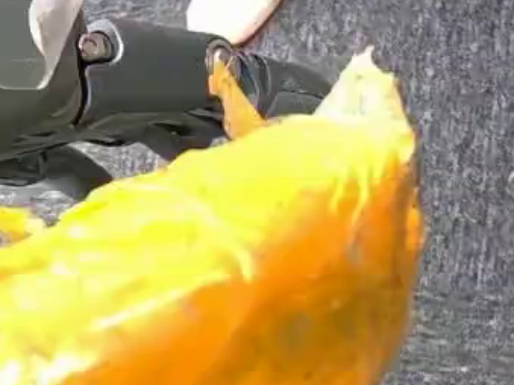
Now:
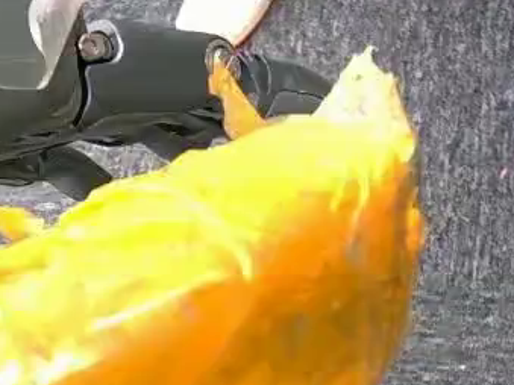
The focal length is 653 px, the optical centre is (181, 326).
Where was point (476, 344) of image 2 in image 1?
[478, 347]
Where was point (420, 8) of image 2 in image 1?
[434, 5]
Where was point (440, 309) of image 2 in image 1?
[443, 311]
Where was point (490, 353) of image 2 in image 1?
[491, 357]
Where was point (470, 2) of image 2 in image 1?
[485, 0]
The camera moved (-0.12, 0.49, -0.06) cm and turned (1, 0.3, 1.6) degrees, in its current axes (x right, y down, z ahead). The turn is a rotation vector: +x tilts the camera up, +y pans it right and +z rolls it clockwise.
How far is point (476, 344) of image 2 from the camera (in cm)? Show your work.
Same point in image 1: (478, 347)
Lens distortion: small
With the camera's turn undone = (478, 347) rotated by (-1, -0.3, -1.6) degrees = (475, 350)
Parallax in y = 350 − 344 = 6 px, too small to triangulate
Depth ≈ 51.5 cm
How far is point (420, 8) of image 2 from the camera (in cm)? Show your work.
Same point in image 1: (434, 5)
Lens distortion: small
With the camera's turn undone = (434, 5) rotated by (-1, -0.3, -1.6) degrees = (419, 13)
Parallax in y = 13 − 8 = 5 px, too small to triangulate
Depth ≈ 57.9 cm
